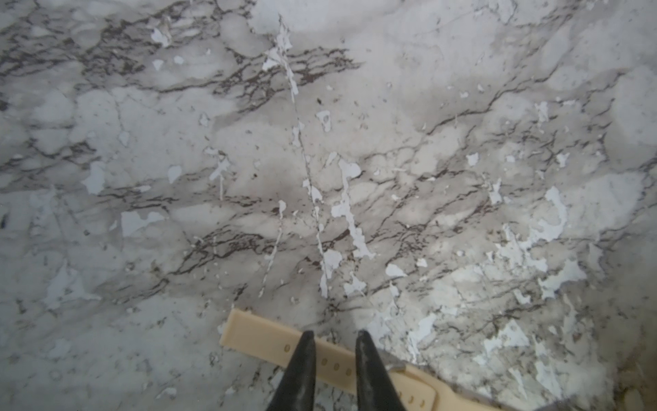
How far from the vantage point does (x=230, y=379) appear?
0.095m

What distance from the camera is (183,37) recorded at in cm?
10.3

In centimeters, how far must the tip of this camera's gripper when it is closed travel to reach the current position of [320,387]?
2.1

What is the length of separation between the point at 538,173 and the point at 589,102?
0.051 metres

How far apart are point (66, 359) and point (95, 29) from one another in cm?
12.7

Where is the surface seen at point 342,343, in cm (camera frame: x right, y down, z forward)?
(0.5, 5.4, 10.1)

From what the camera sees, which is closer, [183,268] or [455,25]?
[183,268]

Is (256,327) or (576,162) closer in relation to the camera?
(256,327)

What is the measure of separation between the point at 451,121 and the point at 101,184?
0.524 feet

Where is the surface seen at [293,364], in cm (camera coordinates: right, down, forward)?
(-1.3, 4.8, 7.6)

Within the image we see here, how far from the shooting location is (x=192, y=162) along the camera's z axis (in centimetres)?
10.0

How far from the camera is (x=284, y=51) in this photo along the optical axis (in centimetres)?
10.8

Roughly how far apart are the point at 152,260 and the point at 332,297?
0.077 metres

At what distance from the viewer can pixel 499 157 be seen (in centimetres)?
11.6

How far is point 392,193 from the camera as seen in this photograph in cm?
10.9

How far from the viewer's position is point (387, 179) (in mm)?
109

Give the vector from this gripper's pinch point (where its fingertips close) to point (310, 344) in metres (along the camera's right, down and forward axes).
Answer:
(-0.008, -0.003, -0.008)

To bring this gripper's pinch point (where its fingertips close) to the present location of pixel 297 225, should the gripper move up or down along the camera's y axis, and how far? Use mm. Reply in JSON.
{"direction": "up", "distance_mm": 44}

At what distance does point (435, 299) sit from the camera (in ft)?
0.351

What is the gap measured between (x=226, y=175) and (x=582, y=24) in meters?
0.205

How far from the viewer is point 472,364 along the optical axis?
10.6cm

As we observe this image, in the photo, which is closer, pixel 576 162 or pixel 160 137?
pixel 160 137

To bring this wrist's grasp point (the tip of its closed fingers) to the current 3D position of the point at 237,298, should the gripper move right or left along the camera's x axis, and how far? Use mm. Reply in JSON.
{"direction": "left", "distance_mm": 40}

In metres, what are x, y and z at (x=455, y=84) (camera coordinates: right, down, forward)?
(0.063, -0.059, 0.117)

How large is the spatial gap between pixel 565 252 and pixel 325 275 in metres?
0.122
